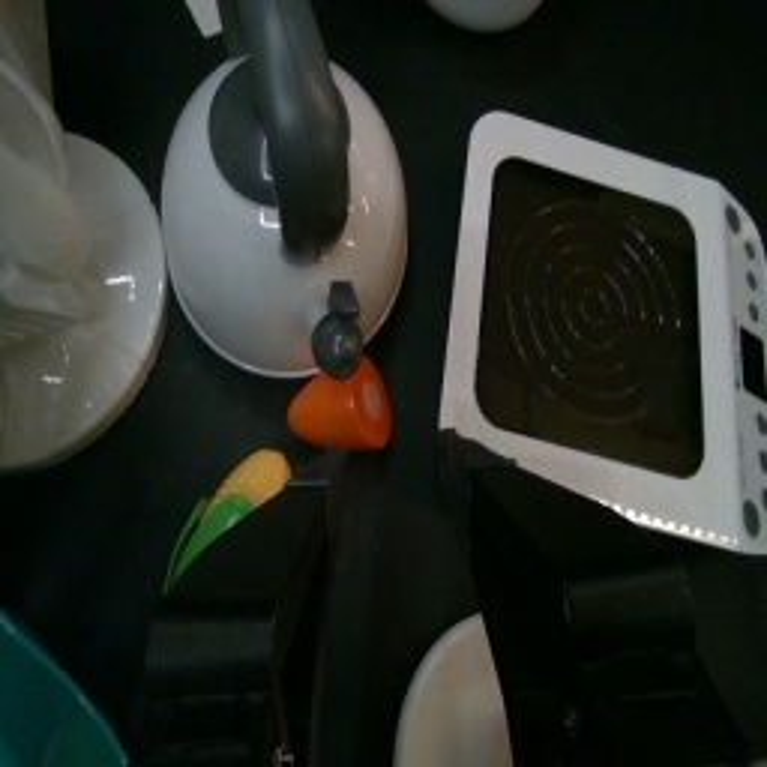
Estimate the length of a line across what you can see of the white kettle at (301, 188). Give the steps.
Actual size ≈ 11.0 cm
Edges: (163, 188), (402, 188)
Size in the image = 402 − 163 = 239 px
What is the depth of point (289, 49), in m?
0.14
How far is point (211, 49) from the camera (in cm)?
28.5
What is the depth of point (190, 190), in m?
0.20
